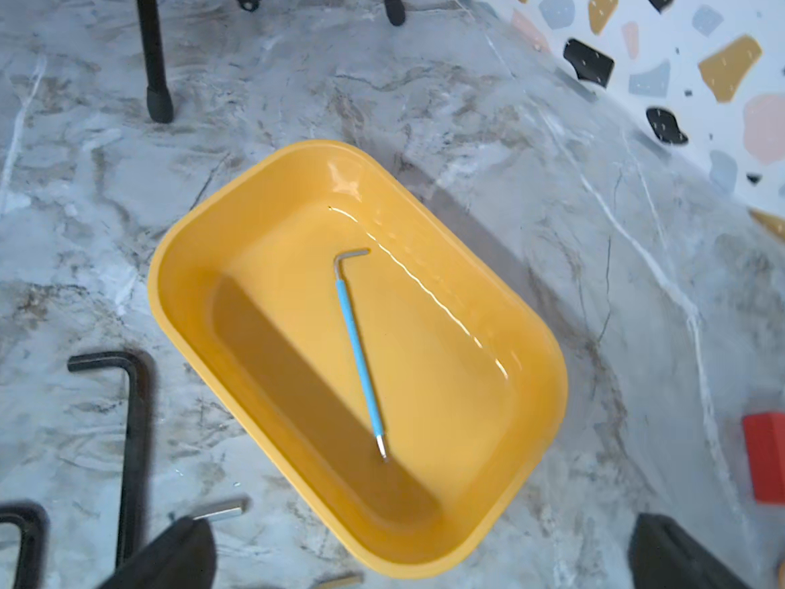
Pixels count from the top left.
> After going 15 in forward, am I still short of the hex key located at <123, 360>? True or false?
False.
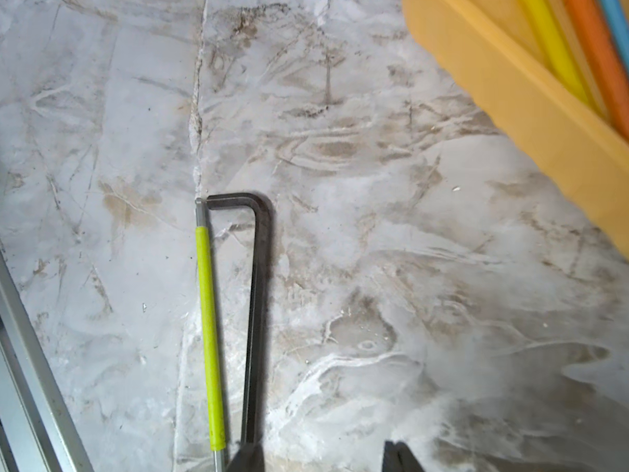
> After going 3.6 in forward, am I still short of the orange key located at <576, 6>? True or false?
True.
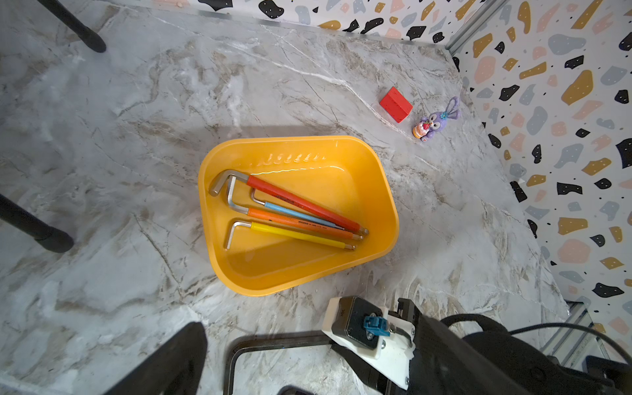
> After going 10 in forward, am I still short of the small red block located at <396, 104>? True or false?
True.
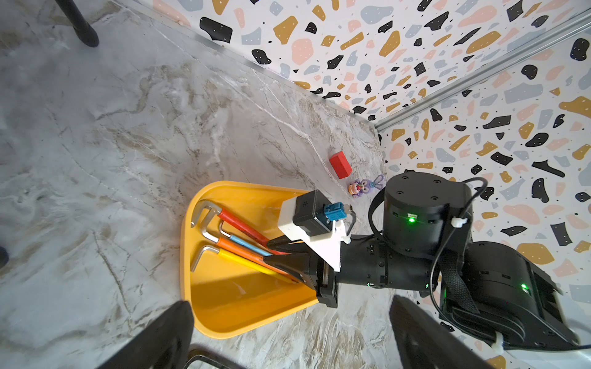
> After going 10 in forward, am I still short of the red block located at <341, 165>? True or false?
True.
